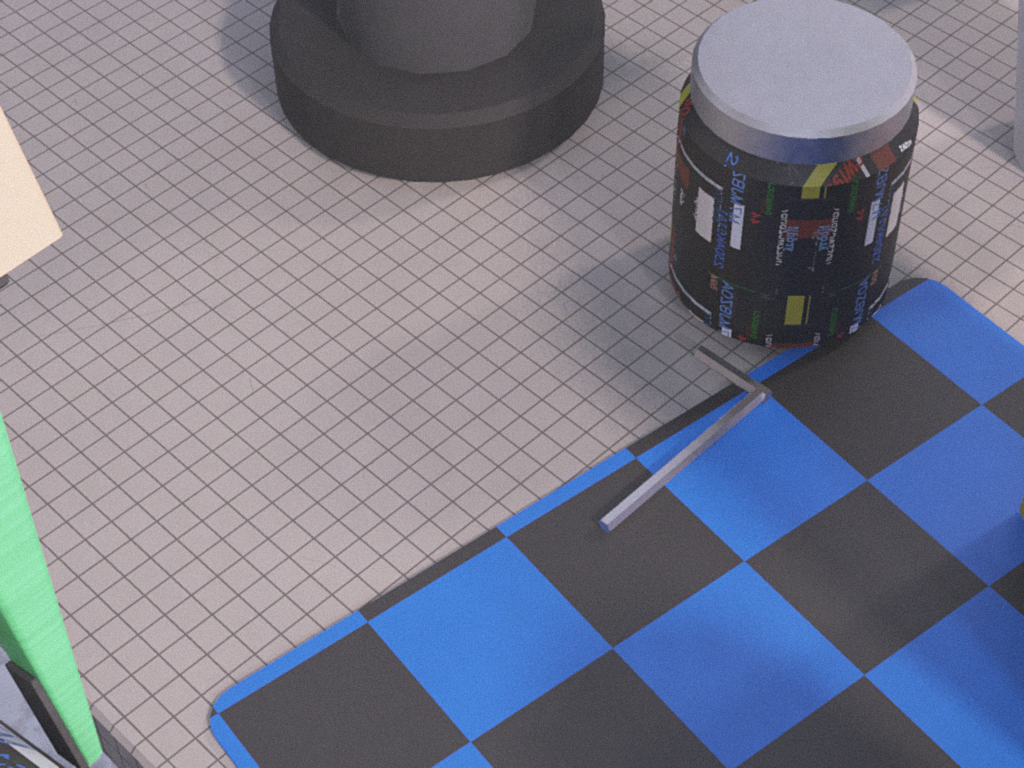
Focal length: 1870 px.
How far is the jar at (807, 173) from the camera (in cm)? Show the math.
Real size ~ 7.9 cm
Opposite edges: (675, 165), (907, 180)
Size in pixels = sqrt((907 - 675)**2 + (180 - 165)**2) = 232 px
Depth = focal length * real size / size in pixels = 1870 * 7.9 / 232 = 63.7 cm
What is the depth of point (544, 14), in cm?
76.2
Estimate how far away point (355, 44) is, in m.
0.747
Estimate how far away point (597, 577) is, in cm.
61.4
